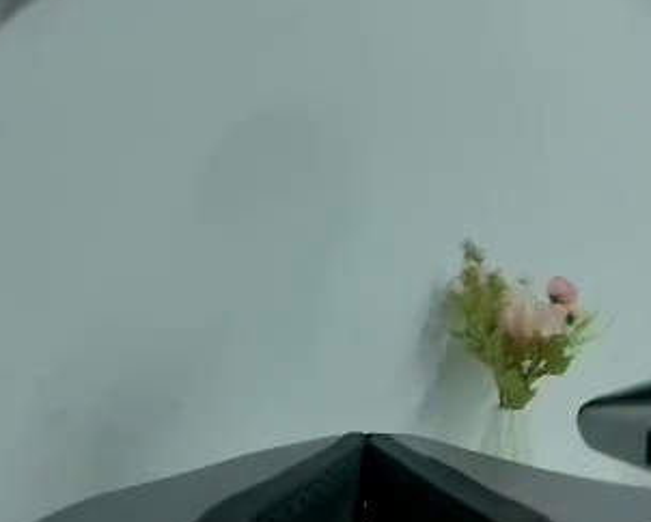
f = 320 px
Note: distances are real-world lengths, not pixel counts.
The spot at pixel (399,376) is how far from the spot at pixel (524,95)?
approx. 528 mm
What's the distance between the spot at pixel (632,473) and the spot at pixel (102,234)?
approx. 985 mm
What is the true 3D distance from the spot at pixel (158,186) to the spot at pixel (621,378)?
approx. 814 mm
